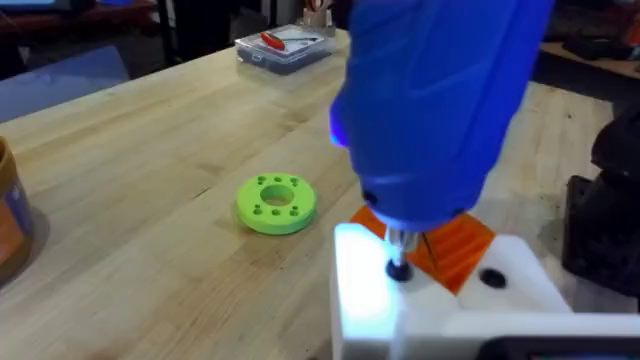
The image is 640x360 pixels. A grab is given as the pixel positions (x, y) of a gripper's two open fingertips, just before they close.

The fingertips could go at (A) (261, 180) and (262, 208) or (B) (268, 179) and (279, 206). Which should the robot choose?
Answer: B

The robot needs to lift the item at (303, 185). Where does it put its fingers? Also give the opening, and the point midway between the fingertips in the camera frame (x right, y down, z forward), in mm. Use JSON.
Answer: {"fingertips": [[274, 202], [289, 248]], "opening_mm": 72, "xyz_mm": [-39, 44, 392]}

